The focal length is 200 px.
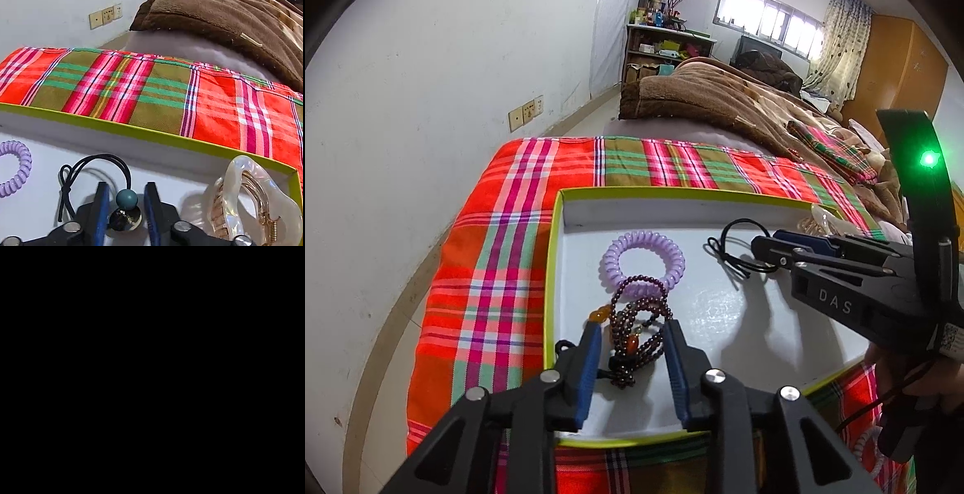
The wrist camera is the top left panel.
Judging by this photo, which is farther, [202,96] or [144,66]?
[144,66]

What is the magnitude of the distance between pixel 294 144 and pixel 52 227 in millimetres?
229

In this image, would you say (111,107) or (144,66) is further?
(144,66)

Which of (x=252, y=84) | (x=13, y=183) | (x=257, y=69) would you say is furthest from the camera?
(x=257, y=69)

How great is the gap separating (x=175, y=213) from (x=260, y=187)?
2.19 inches

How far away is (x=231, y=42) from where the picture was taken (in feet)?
0.936

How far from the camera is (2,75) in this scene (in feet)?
0.687

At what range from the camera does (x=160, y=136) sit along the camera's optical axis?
128mm

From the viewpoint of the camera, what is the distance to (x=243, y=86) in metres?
0.210

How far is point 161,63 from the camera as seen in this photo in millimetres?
226

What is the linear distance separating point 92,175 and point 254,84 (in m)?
0.211

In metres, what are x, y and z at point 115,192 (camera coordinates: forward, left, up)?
(0.129, 0.024, -0.048)

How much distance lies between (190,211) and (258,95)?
16.0 cm

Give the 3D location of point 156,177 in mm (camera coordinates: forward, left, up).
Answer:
(139, -4, -39)

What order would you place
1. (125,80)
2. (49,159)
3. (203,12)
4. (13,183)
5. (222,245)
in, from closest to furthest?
(222,245)
(13,183)
(49,159)
(125,80)
(203,12)

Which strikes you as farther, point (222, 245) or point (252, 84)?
point (252, 84)

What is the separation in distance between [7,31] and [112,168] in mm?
782

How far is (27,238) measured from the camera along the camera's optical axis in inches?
3.91

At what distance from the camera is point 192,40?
0.307m

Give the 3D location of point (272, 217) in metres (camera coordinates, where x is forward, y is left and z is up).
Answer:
(0.093, -0.073, -0.052)

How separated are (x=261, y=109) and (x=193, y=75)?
0.085 meters

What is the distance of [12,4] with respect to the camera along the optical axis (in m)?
0.523

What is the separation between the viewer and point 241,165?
0.106 metres
